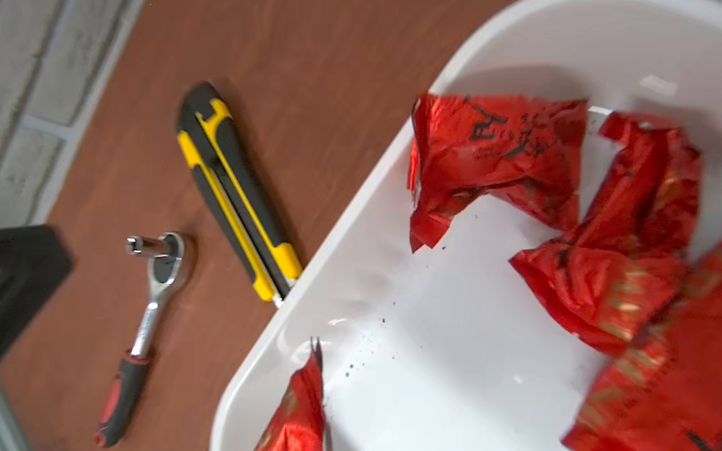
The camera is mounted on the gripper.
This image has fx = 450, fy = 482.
Question: Distance from camera to the point at (x=274, y=114): does it exceed 21 cm?
Answer: yes

Question: If I'm looking through this camera, how far away is the point at (x=665, y=227)?
Answer: about 17.1 cm

Question: How far away from the viewer does the point at (x=26, y=206) sit?
Answer: about 43.8 cm

Question: Give me the range from the camera to the point at (x=597, y=92).
Answer: about 19.5 cm

Question: At what distance from the camera does the point at (x=8, y=51) appear?
Answer: about 37.2 cm

Question: Find the distance between the point at (x=442, y=230) and the camera.
Answer: about 17.8 cm

